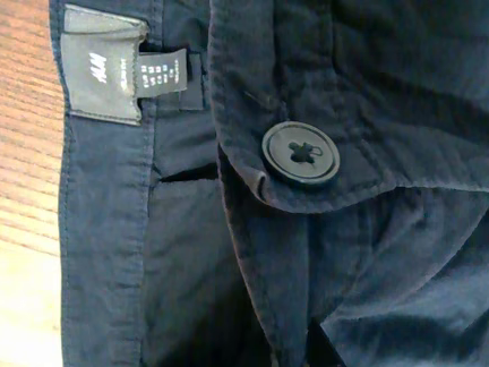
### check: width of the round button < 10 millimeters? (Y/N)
N

